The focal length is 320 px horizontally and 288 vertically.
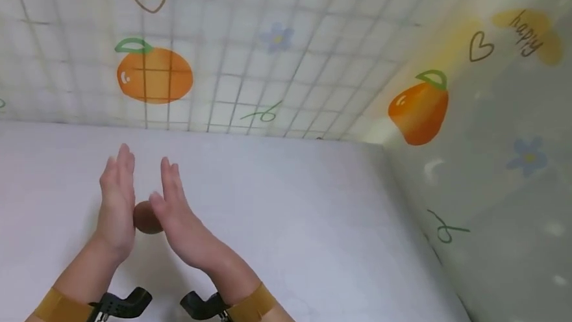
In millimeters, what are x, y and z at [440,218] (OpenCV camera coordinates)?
(302, 126, 731)

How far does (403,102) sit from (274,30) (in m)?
0.386

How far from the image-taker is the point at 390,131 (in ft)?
2.871

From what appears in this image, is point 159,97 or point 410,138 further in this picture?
point 410,138

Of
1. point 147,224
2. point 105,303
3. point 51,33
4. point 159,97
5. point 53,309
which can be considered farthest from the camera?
point 159,97

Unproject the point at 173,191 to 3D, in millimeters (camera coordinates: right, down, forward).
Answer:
(-159, 48, 441)

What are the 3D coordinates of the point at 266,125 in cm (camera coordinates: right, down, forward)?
(-5.1, -10.1, 83.5)

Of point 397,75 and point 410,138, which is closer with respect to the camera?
point 397,75

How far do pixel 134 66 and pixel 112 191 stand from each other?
35.6 centimetres

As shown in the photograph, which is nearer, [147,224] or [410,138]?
[147,224]

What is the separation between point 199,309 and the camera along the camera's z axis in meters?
0.423

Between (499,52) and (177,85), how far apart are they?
1.915 ft

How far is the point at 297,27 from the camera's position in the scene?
58.6 cm

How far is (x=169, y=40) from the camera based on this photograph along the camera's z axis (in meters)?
0.562

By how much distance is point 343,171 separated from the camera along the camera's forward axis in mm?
851

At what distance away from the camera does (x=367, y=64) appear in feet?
2.288

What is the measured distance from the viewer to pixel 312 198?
748mm

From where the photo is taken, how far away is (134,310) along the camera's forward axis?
1.207ft

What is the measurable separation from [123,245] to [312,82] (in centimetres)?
52.5

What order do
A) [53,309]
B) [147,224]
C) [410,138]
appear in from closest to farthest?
1. [53,309]
2. [147,224]
3. [410,138]

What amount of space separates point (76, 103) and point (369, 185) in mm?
731

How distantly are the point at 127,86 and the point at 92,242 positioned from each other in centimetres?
41.0

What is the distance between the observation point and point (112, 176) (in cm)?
35.5
